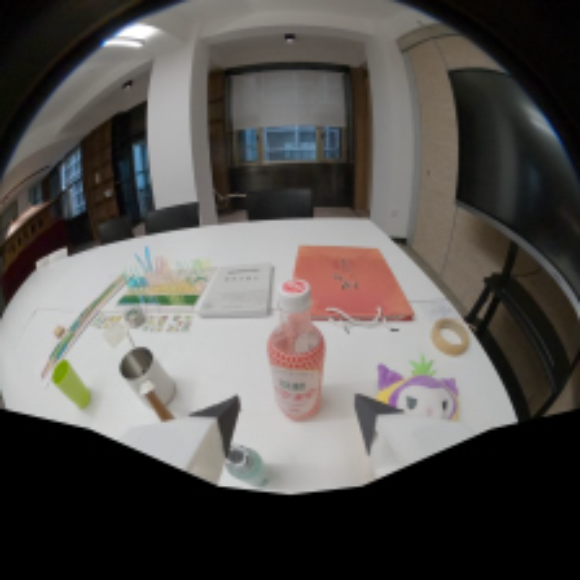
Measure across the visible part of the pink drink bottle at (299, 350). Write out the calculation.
Real size ≈ 5.9 cm
Endpoints: (267, 350), (324, 350)
Size in pixels = 324 - 267 = 57 px
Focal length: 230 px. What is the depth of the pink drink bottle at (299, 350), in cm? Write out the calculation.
Distance = focal length · real size / size in pixels = 230 · 5.9 / 57 = 23.8 cm
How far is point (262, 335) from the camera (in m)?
0.462
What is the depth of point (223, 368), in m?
0.390
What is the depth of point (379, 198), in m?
2.851
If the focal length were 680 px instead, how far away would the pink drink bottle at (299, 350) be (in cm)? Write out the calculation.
Distance = focal length · real size / size in pixels = 680 · 5.9 / 57 = 70.4 cm
